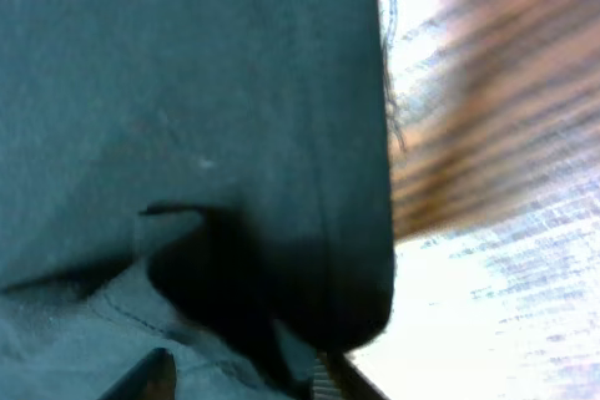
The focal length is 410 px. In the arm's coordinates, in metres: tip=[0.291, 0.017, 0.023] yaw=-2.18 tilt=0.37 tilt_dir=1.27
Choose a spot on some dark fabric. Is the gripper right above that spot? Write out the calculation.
Dark fabric: at (51, 114)
Spot straight below the gripper: (276, 298)
Offset right in the picture ≈ -0.065 m
Offset up in the picture ≈ 0.048 m
Picture right, in the arm's axes = (cos(yaw), sin(yaw)) = (cos(-2.18), sin(-2.18)) = (-0.572, -0.820)
Picture up, in the arm's axes = (-sin(yaw), cos(yaw)) = (0.820, -0.572)
Move = offset right × picture right + offset up × picture up = -0.065 × (-0.572, -0.820) + 0.048 × (0.820, -0.572) = (0.077, 0.026) m
Target = tip + move = (0.291, 0.017) + (0.077, 0.026) = (0.368, 0.043) m
Distance to move = √(0.077² + 0.026²) = 0.081 m
Lined up (within 0.02 m)? 0.081 ≥ 0.02, so no
